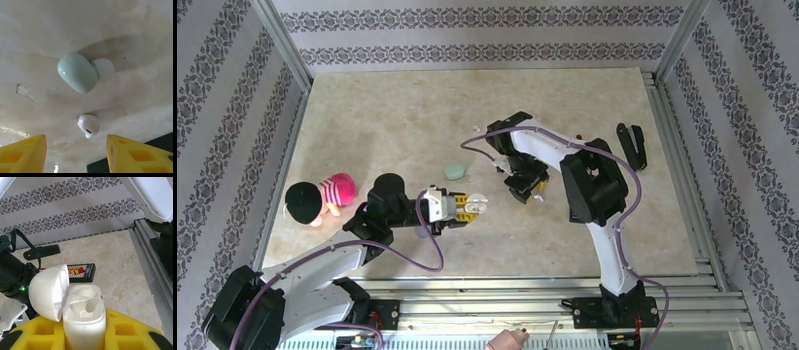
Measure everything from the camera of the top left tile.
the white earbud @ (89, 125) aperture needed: 0.6 inches
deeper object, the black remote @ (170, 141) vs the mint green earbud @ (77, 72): The black remote
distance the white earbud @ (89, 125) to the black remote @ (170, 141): 3.9 inches
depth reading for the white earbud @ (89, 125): 4.0 inches
